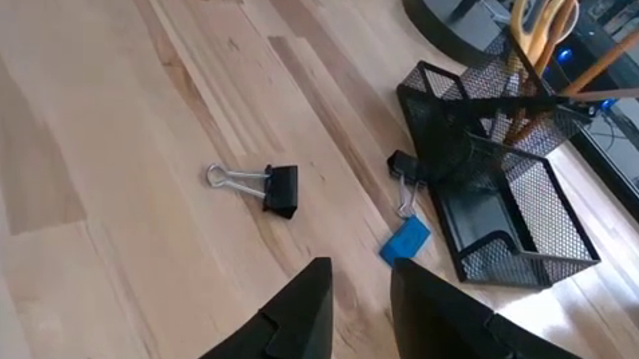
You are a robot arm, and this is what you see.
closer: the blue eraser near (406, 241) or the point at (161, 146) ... point at (161, 146)
